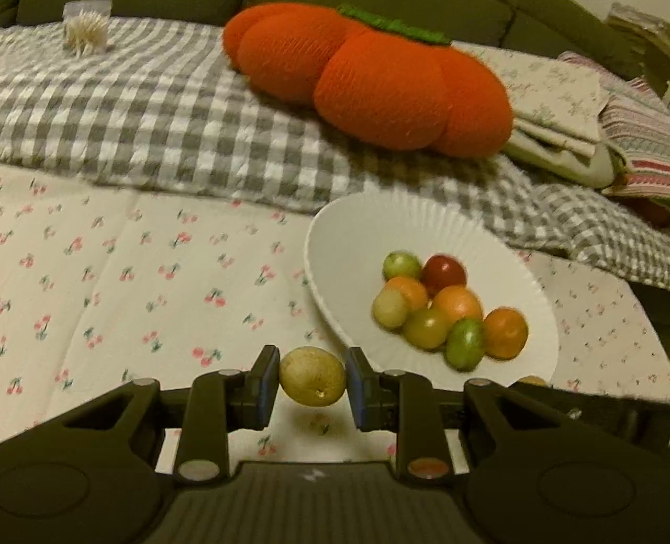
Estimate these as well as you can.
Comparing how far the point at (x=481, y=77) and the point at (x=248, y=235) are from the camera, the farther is the point at (x=481, y=77).
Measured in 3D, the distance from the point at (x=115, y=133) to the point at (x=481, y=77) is 38 centimetres.
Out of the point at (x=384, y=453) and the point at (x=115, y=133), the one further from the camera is the point at (x=115, y=133).
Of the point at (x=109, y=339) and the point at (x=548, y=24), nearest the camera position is the point at (x=109, y=339).
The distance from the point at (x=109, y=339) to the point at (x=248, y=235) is 14 centimetres.
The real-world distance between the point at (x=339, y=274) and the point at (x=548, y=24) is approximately 97 centimetres.
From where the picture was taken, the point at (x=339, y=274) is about 27 centimetres away.
